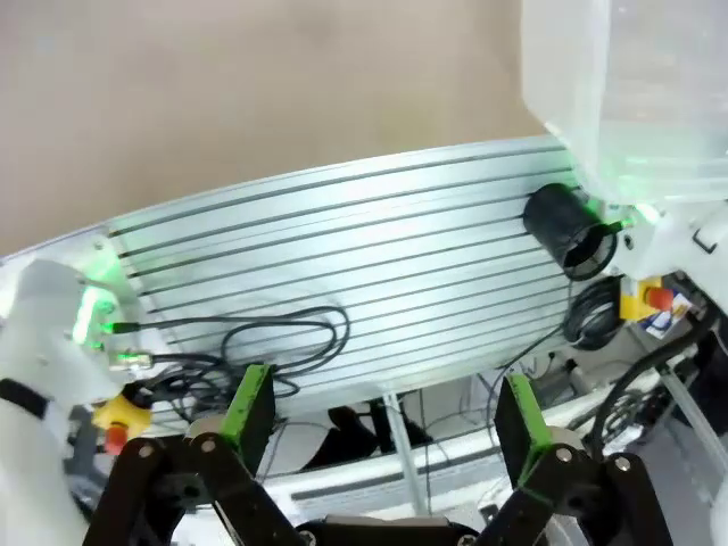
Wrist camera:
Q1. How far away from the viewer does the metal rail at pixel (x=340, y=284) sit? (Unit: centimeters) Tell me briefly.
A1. Around 51.6 centimeters.

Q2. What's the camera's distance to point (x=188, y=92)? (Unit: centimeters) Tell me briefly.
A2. About 20.8 centimeters.

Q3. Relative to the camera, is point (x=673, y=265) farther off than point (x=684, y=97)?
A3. yes

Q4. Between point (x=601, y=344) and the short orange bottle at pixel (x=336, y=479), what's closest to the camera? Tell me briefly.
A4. There isn't a short orange bottle in this view.

